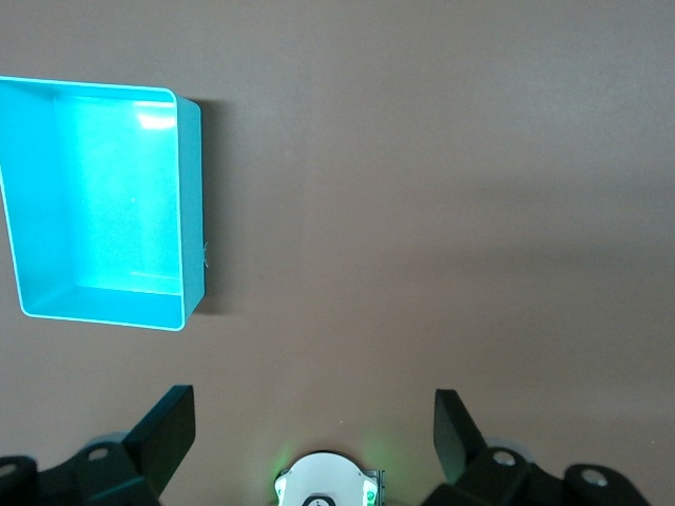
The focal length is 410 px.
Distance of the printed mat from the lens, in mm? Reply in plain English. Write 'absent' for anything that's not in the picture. absent
